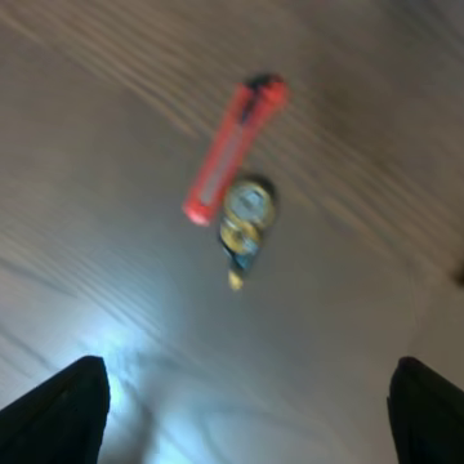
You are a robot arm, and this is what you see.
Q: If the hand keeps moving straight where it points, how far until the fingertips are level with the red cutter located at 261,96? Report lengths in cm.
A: 32.5
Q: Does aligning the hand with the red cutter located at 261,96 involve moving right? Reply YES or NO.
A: YES
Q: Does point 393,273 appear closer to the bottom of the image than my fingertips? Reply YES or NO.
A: NO
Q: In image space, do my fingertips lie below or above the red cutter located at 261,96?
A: below
